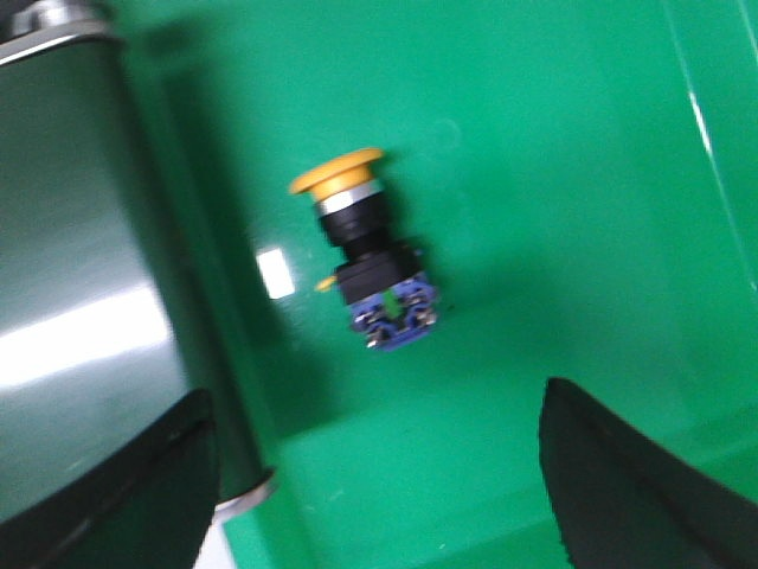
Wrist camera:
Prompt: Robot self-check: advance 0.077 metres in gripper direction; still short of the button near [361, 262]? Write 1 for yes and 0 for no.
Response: 1

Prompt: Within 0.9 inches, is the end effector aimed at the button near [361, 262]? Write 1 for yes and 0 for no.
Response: 1

